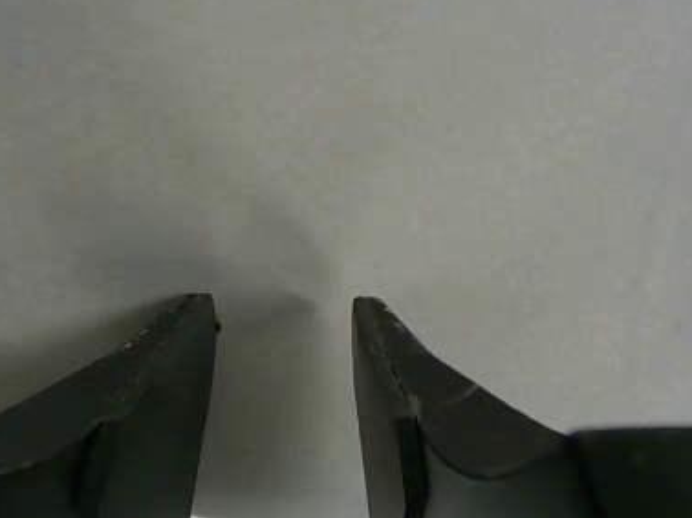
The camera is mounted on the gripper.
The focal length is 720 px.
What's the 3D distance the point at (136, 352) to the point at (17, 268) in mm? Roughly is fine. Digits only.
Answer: 35
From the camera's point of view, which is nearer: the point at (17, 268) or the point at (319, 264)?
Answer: point at (17, 268)
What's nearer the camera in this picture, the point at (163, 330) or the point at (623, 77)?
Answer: point at (163, 330)
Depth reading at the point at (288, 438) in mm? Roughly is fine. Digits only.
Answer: 154
